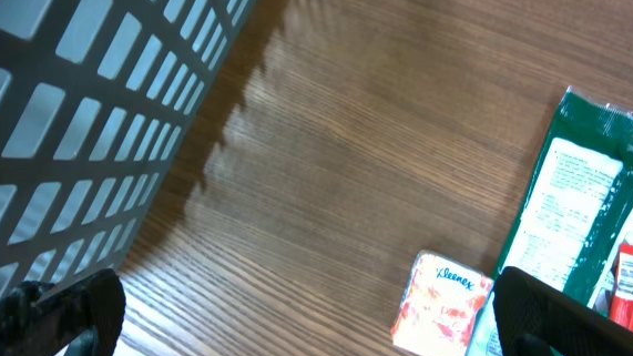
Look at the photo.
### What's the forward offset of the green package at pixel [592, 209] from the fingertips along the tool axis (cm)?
Estimated 16.3 cm.

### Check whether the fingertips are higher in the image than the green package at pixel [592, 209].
No.

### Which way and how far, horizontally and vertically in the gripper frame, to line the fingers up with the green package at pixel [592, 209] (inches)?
Shift 8.6 in right and 3.3 in down.

